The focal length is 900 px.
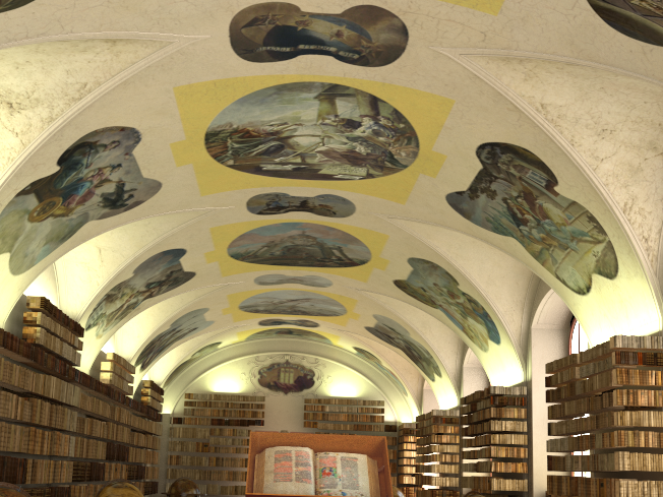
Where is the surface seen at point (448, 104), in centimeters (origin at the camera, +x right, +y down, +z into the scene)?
(178, -218, 1392)

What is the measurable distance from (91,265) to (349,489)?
570 inches

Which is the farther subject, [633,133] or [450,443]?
[450,443]

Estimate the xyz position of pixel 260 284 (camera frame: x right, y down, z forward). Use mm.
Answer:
(-2210, 1116, 28110)

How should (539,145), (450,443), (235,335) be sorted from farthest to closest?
1. (235,335)
2. (450,443)
3. (539,145)

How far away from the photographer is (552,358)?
70.4 feet

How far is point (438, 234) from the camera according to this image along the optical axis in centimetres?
2031

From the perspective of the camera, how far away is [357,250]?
23302mm

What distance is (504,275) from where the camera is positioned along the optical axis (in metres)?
21.2

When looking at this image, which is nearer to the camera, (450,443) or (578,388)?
(578,388)

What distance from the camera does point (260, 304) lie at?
3139cm

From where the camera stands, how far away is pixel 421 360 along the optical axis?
3155 centimetres

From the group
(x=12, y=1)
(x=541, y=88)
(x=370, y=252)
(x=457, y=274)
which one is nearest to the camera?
(x=12, y=1)

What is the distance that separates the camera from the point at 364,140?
16082mm

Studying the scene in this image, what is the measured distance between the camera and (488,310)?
21.9 metres

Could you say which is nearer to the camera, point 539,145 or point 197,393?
point 539,145

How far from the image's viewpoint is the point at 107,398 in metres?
25.1

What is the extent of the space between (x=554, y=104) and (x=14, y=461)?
1077 centimetres

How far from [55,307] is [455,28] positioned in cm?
1034

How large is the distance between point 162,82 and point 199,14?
1861 millimetres

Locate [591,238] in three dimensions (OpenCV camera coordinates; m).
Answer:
(4.31, -0.16, 15.13)

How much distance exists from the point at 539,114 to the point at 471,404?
1173cm

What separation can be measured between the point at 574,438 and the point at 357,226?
7916 mm
